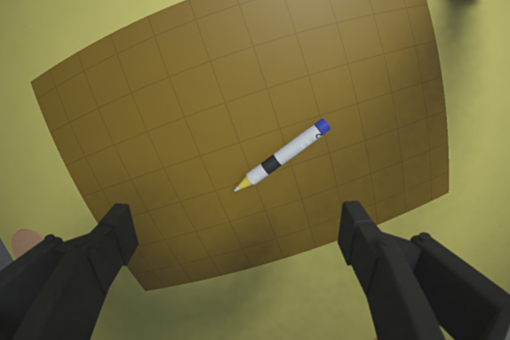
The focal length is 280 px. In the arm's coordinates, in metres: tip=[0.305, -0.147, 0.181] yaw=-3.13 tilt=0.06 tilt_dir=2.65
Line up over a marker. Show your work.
Marker: pixel (285, 154)
Spot straight below the gripper: (235, 141)
Gap right in the image ~ 0.040 m
Gap up in the image ~ -0.008 m
Image right, in the arm's axes = (cos(yaw), sin(yaw)) = (cos(-3.13), sin(-3.13)) = (-1.000, -0.012)
Image up, in the arm's axes = (-sin(yaw), cos(yaw)) = (0.012, -1.000)
Move = gap right * image right + gap up * image up = 0.040 * (-1.000, -0.012) + (-0.008) * (0.012, -1.000) = (-0.040, 0.008) m
New position = tip + move = (0.305, -0.147) + (-0.040, 0.008) = (0.265, -0.139) m
Length of the move = sqrt((-0.040)**2 + 0.008**2) = 0.041 m
Lined up before the move (within 0.02 m)? 0.041 >= 0.02, so no
